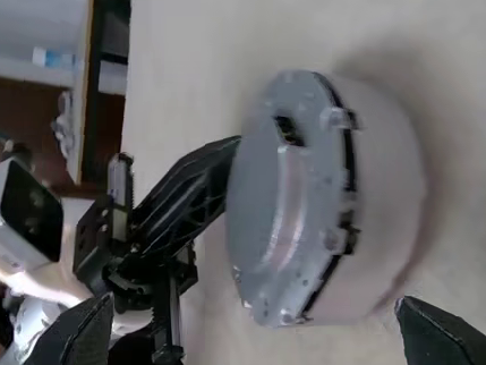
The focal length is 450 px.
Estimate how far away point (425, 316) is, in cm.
8.9
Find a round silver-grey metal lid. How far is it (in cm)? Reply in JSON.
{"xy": [291, 187], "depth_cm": 13.0}
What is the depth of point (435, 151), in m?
0.132
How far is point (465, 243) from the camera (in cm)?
12.3
